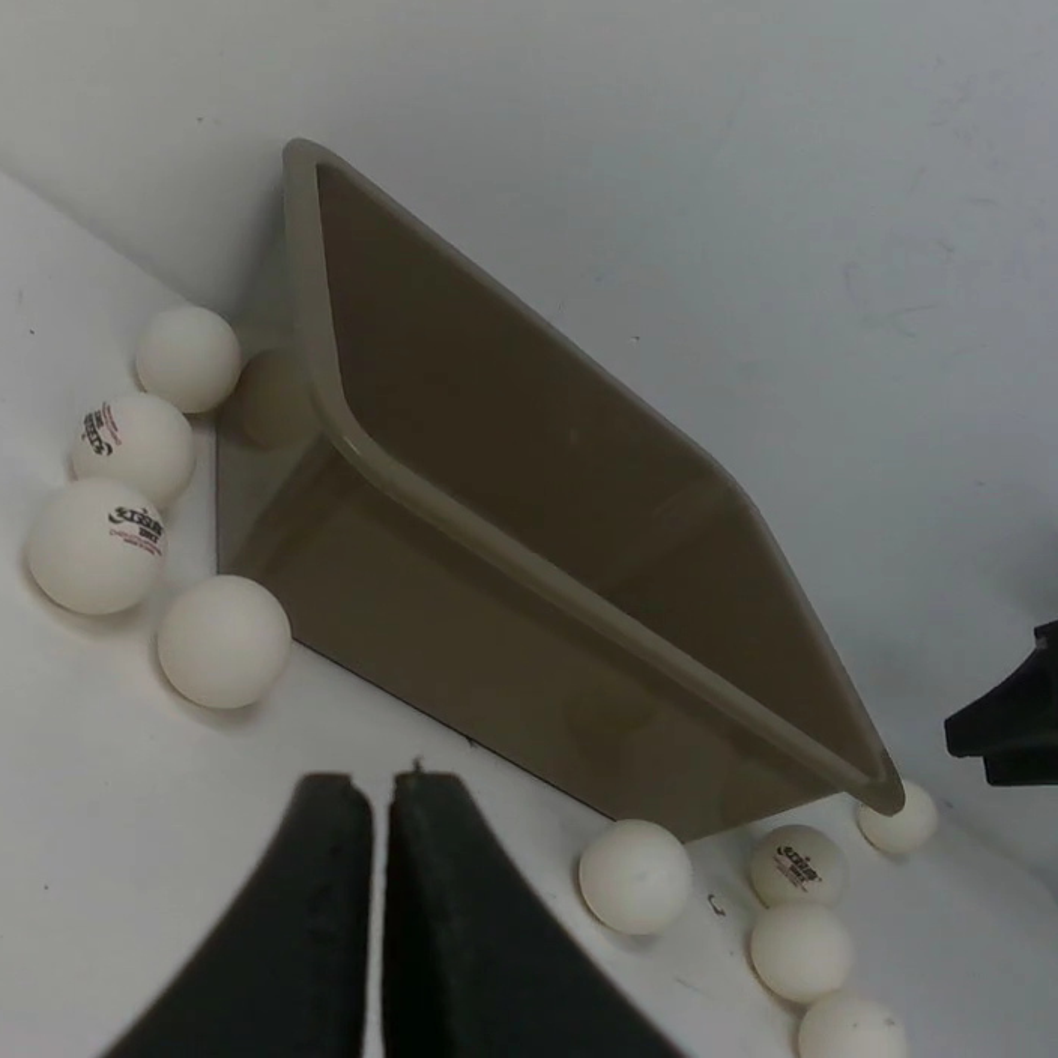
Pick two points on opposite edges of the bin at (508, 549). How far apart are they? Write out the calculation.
Physical size ≈ 28.6 cm
Edges: (239, 334), (817, 797)
Size in the image = √((817 − 239)² + (797 − 334)²) = 741 px
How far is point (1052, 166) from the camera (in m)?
0.596
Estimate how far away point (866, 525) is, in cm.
72.3
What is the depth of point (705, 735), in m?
0.501
